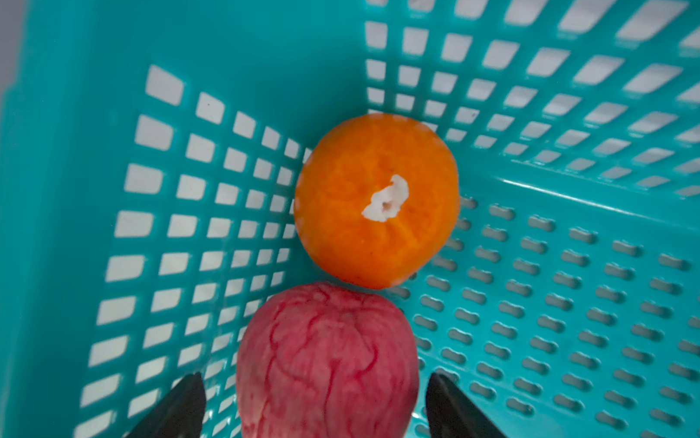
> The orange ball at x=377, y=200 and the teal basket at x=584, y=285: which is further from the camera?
The teal basket
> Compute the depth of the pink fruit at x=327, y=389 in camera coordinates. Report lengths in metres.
About 0.091 metres
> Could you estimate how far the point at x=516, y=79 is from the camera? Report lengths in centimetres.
About 8.5 centimetres
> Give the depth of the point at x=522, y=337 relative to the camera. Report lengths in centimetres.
About 13.3 centimetres
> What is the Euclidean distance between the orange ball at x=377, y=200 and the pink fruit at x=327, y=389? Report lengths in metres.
About 0.060 metres
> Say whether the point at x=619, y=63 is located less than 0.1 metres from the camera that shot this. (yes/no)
Yes
